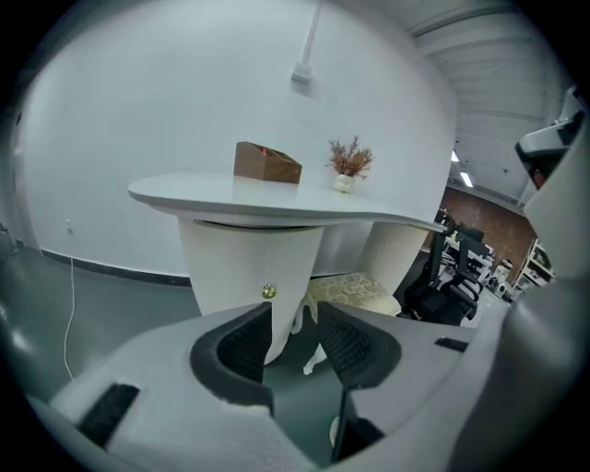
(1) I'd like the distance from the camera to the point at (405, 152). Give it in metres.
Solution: 0.823
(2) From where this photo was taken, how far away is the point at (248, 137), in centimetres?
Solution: 57.6
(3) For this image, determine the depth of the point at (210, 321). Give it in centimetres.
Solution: 6.8
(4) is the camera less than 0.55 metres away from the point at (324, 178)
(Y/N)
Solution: N
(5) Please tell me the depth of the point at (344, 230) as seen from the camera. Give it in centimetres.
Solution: 97.4
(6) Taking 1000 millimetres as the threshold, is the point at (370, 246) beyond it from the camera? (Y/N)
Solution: N
